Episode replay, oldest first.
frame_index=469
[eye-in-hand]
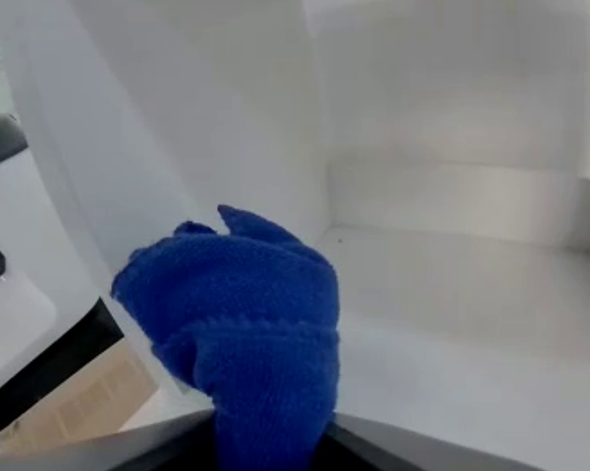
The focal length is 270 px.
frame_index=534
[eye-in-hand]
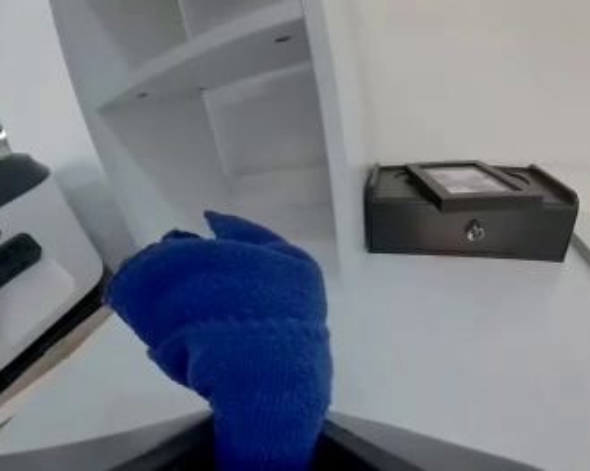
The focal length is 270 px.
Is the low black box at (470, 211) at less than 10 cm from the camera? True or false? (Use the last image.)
false
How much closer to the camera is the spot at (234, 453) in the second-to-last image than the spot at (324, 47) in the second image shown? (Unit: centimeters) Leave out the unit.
12.1
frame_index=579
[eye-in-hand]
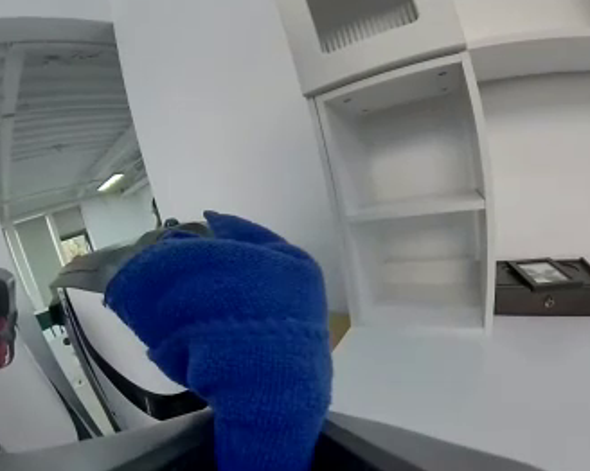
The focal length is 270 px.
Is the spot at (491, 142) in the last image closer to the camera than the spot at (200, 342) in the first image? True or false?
false
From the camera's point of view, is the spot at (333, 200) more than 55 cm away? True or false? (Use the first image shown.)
false
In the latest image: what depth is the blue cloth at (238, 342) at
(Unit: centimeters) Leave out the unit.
7.2
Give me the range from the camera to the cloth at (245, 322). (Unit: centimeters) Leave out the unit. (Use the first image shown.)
7.8
